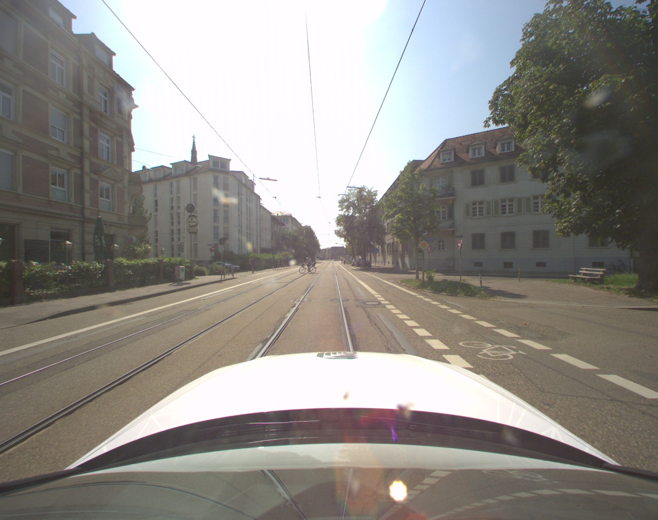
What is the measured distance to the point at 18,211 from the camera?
13003 millimetres

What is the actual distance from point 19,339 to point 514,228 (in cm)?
3092

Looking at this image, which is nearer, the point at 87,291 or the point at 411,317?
the point at 411,317

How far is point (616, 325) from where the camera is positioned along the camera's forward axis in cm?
556

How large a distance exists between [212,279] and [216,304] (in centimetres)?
1127

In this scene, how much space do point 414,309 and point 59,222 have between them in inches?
831

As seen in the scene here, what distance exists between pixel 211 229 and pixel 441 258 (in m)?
33.5

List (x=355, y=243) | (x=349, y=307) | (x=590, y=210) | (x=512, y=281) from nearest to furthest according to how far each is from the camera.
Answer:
(x=349, y=307)
(x=590, y=210)
(x=512, y=281)
(x=355, y=243)

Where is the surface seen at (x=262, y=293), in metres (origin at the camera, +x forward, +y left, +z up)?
(11.18, 3.24, -1.56)

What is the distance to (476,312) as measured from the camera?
704 cm

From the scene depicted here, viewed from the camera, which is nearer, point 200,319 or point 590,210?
point 200,319

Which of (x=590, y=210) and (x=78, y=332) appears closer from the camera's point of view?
(x=78, y=332)

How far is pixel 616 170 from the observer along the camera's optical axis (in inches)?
294

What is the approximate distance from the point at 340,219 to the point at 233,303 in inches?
1200

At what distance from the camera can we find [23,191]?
13.4 meters

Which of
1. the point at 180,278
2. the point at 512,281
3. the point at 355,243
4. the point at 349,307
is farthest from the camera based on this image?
the point at 355,243

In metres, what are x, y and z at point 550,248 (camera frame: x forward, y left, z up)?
(22.74, -20.06, 0.95)

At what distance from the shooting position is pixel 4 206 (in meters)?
12.4

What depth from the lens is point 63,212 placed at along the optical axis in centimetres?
1533

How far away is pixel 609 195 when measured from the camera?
930cm

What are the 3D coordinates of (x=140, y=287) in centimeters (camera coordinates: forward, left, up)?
(1343, 1052, -153)

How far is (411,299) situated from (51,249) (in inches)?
810

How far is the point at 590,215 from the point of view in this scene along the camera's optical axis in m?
10.1
